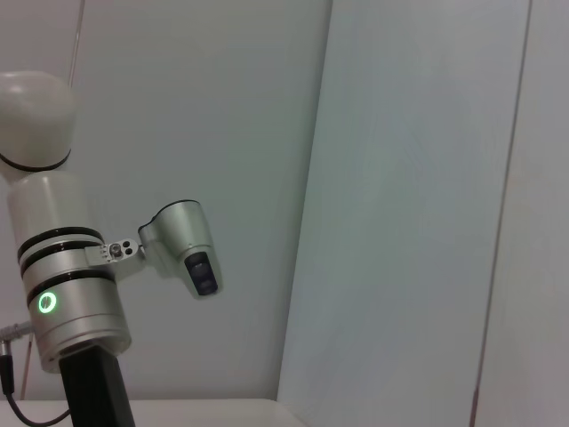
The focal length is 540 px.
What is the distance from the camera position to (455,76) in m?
0.590

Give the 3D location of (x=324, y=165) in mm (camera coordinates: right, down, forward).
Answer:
(53, -77, 827)

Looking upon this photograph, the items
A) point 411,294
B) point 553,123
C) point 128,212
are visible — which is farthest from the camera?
point 128,212

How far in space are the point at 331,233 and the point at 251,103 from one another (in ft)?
0.774

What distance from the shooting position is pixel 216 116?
31.91 inches

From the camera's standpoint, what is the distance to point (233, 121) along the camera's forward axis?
2.701 ft

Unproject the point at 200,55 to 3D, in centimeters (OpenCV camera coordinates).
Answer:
(-13.1, -23.2, 78.8)

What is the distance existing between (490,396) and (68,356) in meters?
0.376

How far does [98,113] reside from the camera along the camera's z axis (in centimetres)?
74.0

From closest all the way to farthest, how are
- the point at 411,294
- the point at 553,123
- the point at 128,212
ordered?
the point at 553,123
the point at 411,294
the point at 128,212

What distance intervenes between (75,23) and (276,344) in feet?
1.859

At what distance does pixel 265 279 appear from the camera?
0.879 meters

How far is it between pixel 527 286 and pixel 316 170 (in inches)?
16.66

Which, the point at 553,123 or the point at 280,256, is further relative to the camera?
the point at 280,256

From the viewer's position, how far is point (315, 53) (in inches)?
34.03

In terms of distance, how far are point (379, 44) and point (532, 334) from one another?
1.402 feet

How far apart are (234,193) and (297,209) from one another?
0.368 feet

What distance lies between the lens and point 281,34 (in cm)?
83.5

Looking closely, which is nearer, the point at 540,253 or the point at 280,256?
the point at 540,253

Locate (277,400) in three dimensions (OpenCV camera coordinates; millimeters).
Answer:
(-21, 309, 900)

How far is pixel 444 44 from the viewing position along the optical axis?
61.1 centimetres

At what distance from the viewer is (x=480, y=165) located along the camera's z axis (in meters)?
0.547

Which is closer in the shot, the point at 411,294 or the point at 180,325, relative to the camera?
the point at 411,294
